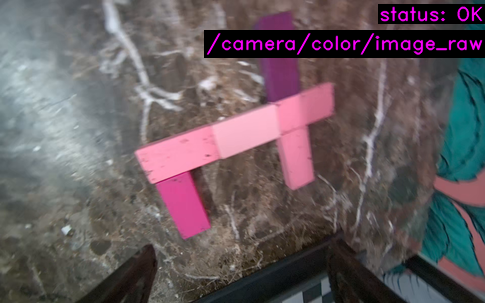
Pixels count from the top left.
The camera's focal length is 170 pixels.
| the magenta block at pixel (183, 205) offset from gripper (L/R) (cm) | 5.3 left |
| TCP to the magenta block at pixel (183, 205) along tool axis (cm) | 5.7 |
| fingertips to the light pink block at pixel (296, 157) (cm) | 11.0 |
